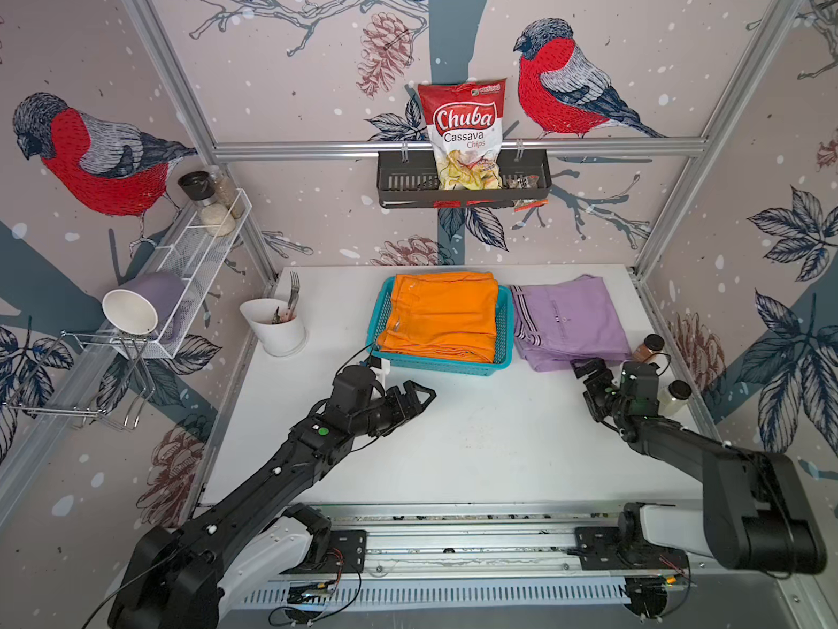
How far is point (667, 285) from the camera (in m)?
1.140
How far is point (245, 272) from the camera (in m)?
1.147
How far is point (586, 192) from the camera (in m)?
1.100
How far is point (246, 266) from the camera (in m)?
1.152
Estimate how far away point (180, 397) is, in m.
0.861
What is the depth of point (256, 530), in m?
0.486
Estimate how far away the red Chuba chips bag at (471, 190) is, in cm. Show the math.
True size ≈ 13.4 cm
Edge pixels: (442, 191), (500, 190)
Apparent size = sqrt((500 - 442)^2 + (191 - 190)^2) = 58 px
Focal length ≈ 390 px
Depth = focal length * true size / apparent size = 390 * 13.4 / 58 = 90.1 cm
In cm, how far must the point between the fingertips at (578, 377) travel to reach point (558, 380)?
7.8
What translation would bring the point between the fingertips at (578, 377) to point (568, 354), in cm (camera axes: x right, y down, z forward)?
0.9, -4.2, 9.8
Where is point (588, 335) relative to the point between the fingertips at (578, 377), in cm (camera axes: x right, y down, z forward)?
6.7, -9.2, 11.3
